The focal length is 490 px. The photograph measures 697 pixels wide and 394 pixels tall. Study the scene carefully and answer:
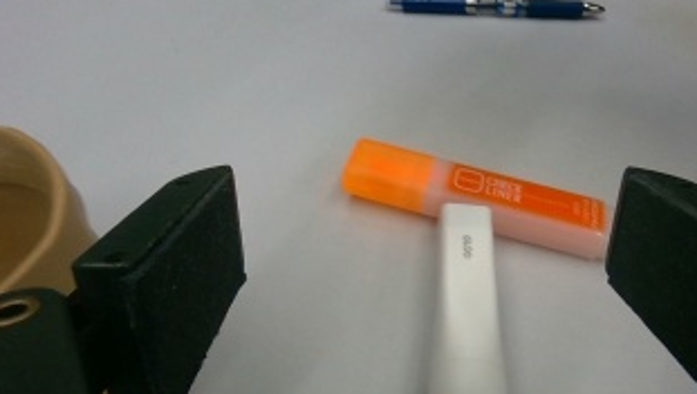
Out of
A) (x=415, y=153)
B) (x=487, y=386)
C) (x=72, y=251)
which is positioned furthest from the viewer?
(x=415, y=153)

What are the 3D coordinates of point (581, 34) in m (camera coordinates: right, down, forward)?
(0.155, -0.108, 0.315)

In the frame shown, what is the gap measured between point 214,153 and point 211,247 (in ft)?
0.513

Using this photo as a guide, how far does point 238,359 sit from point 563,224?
0.133 m

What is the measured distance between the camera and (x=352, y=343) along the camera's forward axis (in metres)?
0.171

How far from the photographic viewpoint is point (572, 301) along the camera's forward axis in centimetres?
18.0

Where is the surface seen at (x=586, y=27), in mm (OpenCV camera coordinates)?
(161, -115, 321)

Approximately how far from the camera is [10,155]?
133mm

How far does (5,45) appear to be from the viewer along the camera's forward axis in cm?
30.8

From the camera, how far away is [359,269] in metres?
0.193

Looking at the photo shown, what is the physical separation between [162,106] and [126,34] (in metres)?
0.083

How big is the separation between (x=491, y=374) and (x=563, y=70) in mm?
214

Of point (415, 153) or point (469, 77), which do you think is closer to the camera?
point (415, 153)

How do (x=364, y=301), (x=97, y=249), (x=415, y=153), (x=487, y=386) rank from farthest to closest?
1. (x=415, y=153)
2. (x=364, y=301)
3. (x=487, y=386)
4. (x=97, y=249)

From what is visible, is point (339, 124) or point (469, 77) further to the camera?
point (469, 77)

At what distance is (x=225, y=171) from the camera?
0.102 m

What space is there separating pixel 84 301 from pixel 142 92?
8.97 inches

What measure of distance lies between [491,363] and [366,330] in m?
0.049

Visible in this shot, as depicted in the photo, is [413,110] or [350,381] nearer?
[350,381]

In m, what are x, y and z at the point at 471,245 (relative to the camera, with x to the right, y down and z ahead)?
(0.046, 0.018, 0.175)

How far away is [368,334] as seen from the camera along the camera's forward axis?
174 mm

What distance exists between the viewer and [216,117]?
0.261m

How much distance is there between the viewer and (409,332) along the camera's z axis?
173 millimetres
